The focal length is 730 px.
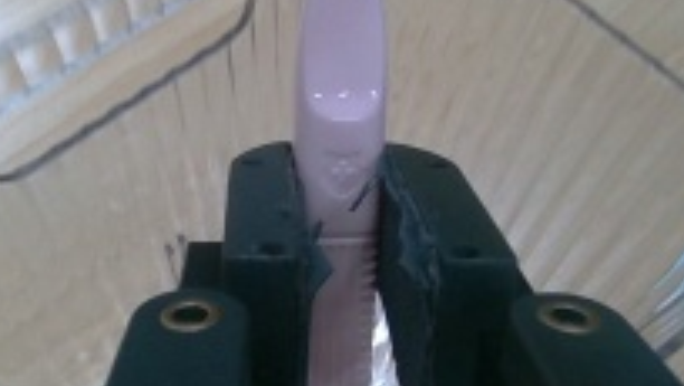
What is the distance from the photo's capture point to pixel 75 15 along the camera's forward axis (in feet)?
0.33

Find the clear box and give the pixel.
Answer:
[588, 52]

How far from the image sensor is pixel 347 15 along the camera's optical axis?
92mm

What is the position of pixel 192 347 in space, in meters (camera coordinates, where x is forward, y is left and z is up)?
(0.069, 0.015, -0.015)

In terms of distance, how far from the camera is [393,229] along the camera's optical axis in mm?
96

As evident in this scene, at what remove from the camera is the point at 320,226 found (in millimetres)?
97

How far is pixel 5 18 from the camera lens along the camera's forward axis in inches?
10.09

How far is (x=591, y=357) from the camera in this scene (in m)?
0.07

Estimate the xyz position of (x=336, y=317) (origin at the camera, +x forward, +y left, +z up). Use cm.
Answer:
(10.0, 0.1, -1.7)

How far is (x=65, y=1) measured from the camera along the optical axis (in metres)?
0.26

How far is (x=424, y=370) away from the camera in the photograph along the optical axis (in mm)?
83

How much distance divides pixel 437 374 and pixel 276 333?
0.02 meters

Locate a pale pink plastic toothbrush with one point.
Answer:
(343, 68)
